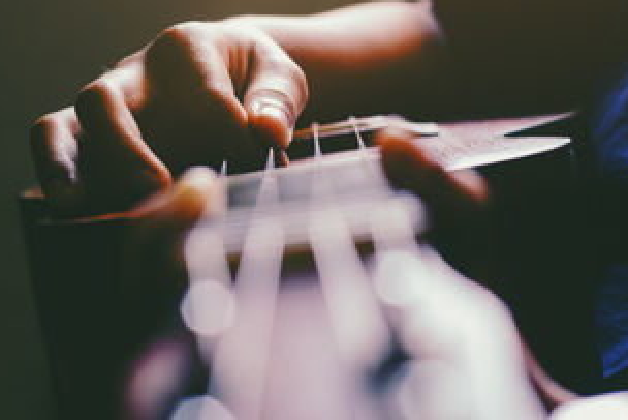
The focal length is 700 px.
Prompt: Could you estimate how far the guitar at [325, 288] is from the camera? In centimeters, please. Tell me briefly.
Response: The camera sees the guitar at [325, 288] at a depth of 27 cm.

